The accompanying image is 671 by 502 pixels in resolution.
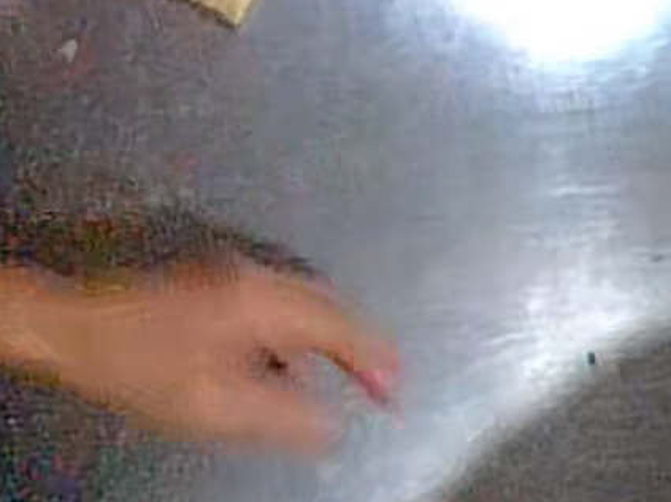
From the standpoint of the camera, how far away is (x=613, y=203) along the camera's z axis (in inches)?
21.91

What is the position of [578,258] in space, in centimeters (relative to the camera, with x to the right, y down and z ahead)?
(11.9, 0.4, 55.1)

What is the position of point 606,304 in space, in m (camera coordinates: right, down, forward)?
(0.131, 0.026, 0.545)

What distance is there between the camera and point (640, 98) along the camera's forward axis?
570mm

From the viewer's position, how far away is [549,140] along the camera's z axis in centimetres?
56.6

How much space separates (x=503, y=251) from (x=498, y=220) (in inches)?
0.60

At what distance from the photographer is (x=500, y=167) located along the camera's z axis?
1.854ft

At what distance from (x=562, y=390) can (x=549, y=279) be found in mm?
53

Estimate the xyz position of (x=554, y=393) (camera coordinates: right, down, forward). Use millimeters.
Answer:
(104, 67, 540)

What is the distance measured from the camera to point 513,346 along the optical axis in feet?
1.79

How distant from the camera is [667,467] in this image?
0.53 metres

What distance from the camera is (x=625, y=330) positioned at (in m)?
0.54

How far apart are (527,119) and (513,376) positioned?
0.425 ft

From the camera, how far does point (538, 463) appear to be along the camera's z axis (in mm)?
540

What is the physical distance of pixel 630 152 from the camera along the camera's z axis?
0.56m

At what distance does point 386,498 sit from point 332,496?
2.5cm

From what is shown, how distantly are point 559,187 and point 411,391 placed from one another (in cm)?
12.4

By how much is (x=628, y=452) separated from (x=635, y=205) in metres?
0.12
